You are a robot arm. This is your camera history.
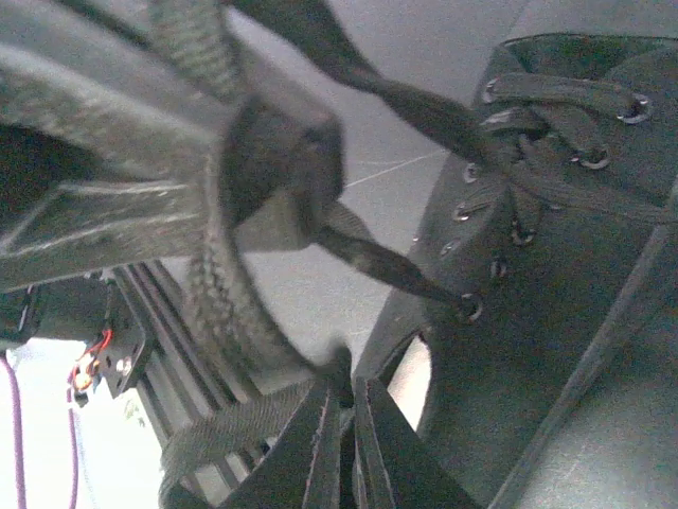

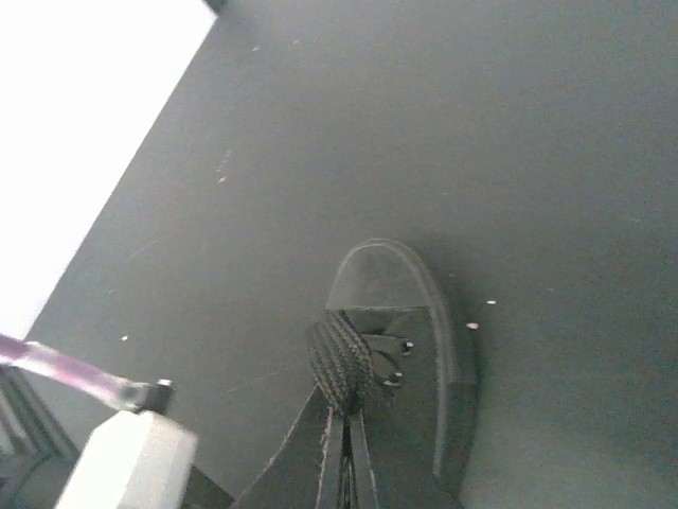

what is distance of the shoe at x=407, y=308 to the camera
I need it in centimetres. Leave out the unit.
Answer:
22.3
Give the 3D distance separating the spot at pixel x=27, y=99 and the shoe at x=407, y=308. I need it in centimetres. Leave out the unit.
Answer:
67.4
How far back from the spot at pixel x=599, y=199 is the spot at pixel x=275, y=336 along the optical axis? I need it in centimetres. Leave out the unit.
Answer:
9.0
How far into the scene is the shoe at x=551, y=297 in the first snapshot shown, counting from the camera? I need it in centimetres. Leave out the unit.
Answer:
12.6
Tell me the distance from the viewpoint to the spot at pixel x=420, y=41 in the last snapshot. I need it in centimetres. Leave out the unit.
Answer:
38.3
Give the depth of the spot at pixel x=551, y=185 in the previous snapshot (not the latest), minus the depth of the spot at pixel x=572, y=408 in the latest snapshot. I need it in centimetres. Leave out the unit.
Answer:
-7.2
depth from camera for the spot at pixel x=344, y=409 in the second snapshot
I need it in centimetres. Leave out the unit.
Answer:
7.9
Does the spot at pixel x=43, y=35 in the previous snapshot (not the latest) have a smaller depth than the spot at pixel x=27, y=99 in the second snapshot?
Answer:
Yep
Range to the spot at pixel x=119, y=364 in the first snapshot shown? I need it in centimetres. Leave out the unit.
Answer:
35.8
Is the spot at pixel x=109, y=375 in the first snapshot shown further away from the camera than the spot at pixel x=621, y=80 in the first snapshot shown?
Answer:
Yep
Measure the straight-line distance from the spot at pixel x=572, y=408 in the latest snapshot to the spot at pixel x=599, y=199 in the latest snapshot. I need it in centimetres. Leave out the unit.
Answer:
11.7
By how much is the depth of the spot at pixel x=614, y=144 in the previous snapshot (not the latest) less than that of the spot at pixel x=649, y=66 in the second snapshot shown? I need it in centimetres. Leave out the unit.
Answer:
12.6
